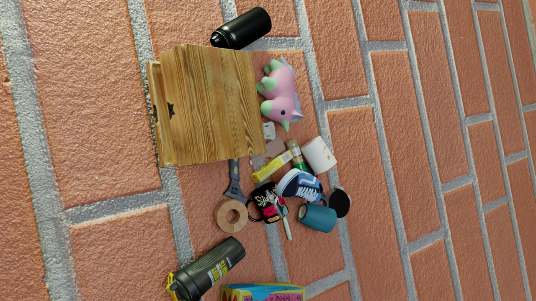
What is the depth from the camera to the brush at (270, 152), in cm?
120.0
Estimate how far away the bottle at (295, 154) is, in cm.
123.9
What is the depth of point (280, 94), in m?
1.143
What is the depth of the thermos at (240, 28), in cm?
114.6
